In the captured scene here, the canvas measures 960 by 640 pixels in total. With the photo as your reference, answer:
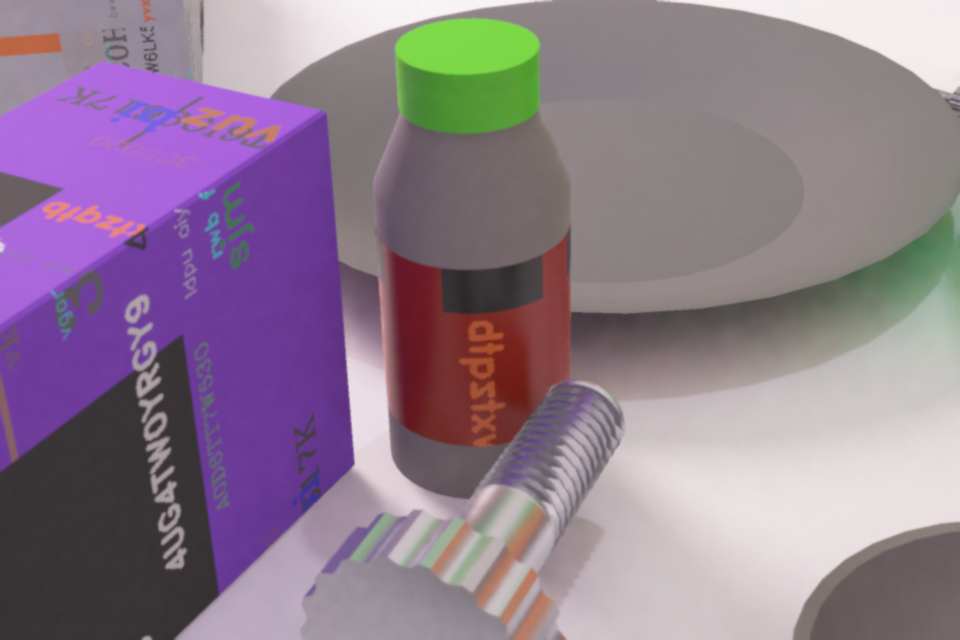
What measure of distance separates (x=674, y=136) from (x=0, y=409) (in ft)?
0.982

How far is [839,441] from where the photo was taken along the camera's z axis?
1.322ft

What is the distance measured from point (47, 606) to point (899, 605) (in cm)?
16.1

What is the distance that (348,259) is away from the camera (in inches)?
17.29

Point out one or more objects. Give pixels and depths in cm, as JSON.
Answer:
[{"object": "plate", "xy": [684, 148], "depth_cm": 53.0}]

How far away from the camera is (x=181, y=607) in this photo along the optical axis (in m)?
0.348

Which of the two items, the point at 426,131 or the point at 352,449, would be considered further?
the point at 352,449

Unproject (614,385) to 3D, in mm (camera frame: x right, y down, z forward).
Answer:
(34, 16, 426)

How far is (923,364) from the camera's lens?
430 mm

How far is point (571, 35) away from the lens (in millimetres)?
582

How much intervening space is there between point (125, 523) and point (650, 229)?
0.689 ft

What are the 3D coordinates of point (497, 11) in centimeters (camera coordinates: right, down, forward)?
(0.6, -10.7, 58.6)

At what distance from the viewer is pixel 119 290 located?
1.002 feet

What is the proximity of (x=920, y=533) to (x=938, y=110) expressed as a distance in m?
0.214

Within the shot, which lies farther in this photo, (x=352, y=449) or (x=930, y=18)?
(x=930, y=18)

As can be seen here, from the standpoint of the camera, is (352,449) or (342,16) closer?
(352,449)

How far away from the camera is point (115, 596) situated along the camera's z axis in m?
0.327

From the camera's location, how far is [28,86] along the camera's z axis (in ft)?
1.735
